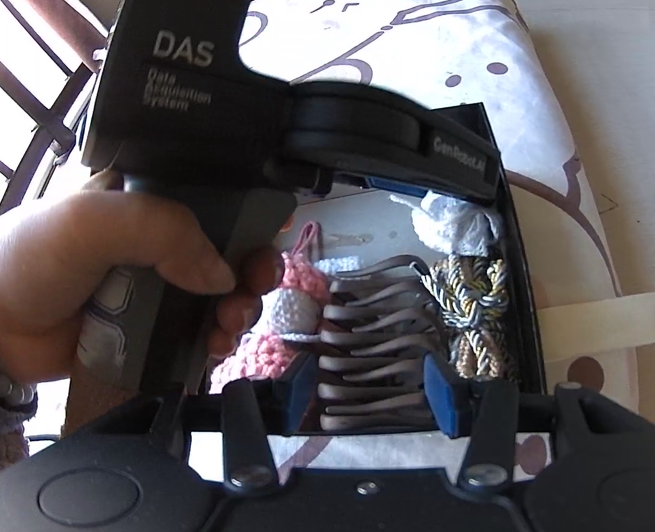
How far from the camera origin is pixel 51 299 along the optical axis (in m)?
0.093

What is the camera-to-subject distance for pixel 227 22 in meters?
0.084

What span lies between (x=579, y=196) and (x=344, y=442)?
9.14 inches

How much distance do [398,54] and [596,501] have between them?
0.405 meters

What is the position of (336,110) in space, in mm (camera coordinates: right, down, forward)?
(2, -38, 94)

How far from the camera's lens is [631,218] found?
0.365 m

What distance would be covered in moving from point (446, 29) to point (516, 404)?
1.328 ft

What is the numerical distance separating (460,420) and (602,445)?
4.0 centimetres

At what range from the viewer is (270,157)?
0.103 meters

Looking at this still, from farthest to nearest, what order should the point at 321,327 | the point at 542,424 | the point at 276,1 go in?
the point at 276,1
the point at 321,327
the point at 542,424

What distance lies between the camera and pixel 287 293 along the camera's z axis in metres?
0.224

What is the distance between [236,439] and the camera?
68 millimetres

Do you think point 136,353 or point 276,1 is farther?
point 276,1

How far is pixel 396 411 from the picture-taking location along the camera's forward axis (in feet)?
0.553

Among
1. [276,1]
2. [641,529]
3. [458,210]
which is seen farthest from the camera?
[276,1]

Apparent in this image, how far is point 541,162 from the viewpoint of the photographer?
0.258 meters

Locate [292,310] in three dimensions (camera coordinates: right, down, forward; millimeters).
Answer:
(-20, 25, 222)

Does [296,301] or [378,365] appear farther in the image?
[296,301]

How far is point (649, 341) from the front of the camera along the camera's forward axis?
0.180m

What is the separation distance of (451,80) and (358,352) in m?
0.259

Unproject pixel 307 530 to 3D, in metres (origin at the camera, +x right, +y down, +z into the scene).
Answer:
(-0.004, 0.036, 0.046)

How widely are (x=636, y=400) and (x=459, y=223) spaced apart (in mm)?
167

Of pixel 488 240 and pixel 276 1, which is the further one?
pixel 276 1
